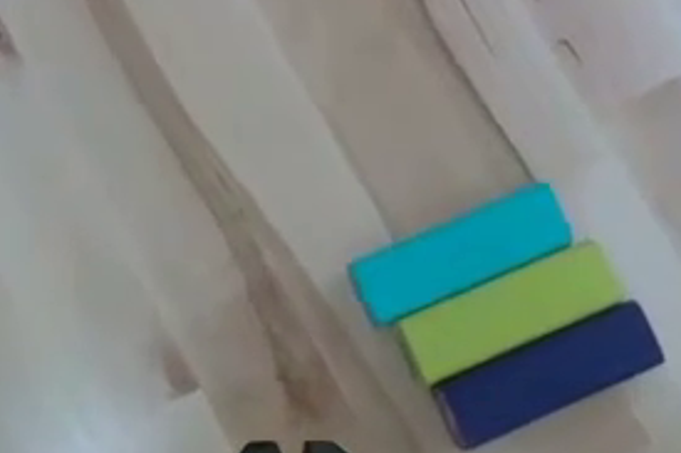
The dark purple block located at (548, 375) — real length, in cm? 8 cm
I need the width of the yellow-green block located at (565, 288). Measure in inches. 1 in
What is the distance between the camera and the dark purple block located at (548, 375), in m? 0.28 m
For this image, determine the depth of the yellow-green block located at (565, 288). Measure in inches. 11 in
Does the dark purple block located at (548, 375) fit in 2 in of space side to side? yes
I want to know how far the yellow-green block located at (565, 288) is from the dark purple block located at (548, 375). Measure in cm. 3 cm
